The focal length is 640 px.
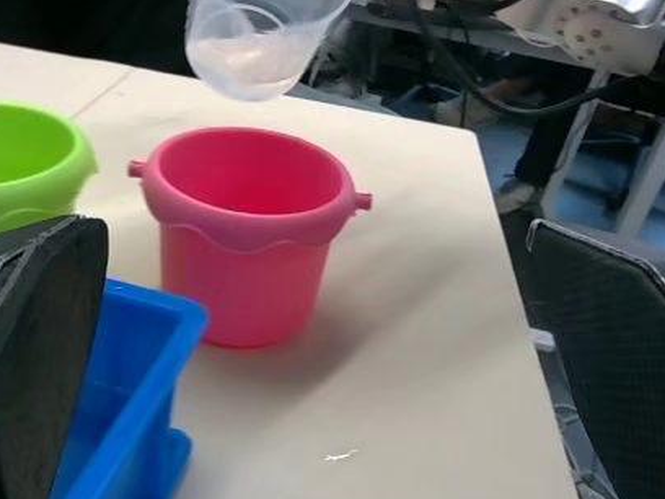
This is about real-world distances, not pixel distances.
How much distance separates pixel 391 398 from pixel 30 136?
0.264 m

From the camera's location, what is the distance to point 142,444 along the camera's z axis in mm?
229

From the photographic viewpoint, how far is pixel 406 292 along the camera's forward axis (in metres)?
0.444

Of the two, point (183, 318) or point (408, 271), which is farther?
point (408, 271)

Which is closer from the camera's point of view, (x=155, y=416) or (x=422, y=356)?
(x=155, y=416)

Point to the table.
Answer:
(418, 245)

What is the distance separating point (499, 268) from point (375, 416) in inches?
7.41

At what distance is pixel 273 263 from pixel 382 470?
11.4 cm

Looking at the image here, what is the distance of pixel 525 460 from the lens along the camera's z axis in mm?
342

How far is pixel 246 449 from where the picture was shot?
31.3cm

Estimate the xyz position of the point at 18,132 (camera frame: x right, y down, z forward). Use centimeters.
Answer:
(-19.2, -7.1, 37.8)

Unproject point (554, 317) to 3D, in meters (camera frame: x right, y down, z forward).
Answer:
(0.033, 0.010, 0.098)

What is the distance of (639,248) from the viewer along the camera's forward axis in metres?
0.082

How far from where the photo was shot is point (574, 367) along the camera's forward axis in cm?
9.2

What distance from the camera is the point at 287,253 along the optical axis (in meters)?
0.327

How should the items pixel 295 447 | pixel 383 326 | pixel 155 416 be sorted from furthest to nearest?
pixel 383 326 > pixel 295 447 > pixel 155 416

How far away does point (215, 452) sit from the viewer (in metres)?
0.306

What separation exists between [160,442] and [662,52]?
357mm
